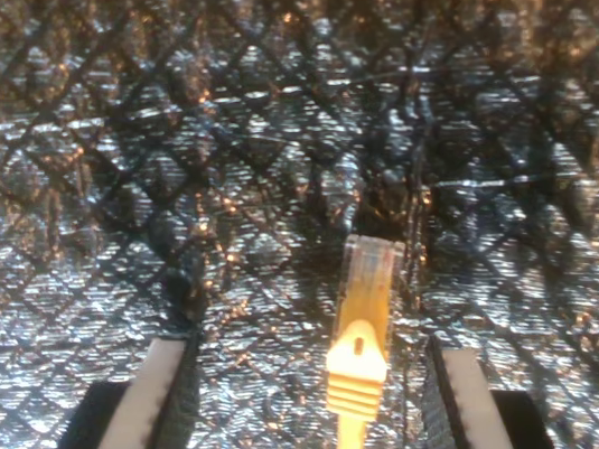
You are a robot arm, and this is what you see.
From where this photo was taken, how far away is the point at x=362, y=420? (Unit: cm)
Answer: around 15.2 cm
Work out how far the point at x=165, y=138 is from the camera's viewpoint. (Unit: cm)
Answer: around 12.5 cm
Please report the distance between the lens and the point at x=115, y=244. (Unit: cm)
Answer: around 13.5 cm
